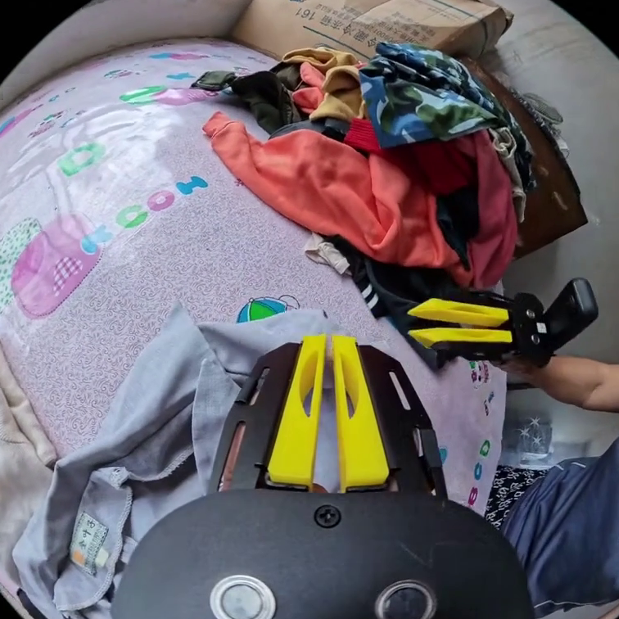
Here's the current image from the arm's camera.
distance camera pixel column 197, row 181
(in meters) It's about 0.322 meters away.
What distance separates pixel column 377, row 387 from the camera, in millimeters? It's roughly 87 millimeters from the lens.
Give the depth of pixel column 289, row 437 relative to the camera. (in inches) Maybe 2.7 inches.
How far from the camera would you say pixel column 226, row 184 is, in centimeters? Looks like 34.5 centimeters.
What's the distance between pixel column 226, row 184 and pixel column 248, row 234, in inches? It's about 4.4 inches.
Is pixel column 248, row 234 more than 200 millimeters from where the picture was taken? Yes.
